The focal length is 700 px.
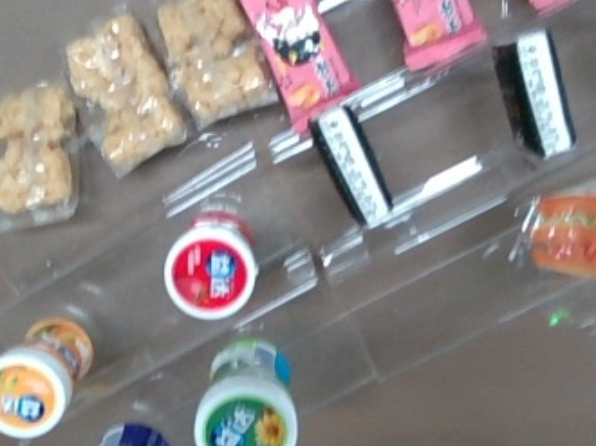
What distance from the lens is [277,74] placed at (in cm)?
50.1

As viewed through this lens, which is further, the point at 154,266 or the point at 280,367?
the point at 154,266

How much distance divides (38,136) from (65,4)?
11.0 centimetres

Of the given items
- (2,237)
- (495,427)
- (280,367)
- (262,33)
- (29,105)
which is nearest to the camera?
(280,367)

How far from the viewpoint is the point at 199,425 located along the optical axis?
0.365 m

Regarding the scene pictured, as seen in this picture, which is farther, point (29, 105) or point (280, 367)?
point (29, 105)

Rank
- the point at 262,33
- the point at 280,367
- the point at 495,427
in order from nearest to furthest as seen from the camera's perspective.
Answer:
the point at 280,367, the point at 262,33, the point at 495,427

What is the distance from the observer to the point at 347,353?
23.77 inches

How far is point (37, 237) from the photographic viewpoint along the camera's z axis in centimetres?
57.7

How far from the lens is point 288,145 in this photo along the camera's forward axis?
1.841 ft

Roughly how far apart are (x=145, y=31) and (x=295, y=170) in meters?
0.163

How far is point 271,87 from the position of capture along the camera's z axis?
1.675 ft

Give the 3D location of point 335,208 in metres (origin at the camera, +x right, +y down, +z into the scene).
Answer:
(0.030, -0.012, 0.580)

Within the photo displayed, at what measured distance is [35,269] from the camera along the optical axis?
22.90 inches

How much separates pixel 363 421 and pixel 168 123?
31.0 cm

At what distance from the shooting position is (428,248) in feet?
1.939

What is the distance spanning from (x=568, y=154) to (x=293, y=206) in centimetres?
22.2

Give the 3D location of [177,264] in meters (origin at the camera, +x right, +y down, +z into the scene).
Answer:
(-0.072, 0.025, 0.415)

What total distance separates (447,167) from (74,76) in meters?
0.307

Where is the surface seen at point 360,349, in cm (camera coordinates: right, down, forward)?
(5.3, 11.0, 60.3)

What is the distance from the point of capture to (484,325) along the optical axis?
60.3 centimetres

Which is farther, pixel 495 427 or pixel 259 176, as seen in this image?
pixel 495 427

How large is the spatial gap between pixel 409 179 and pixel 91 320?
0.294 meters
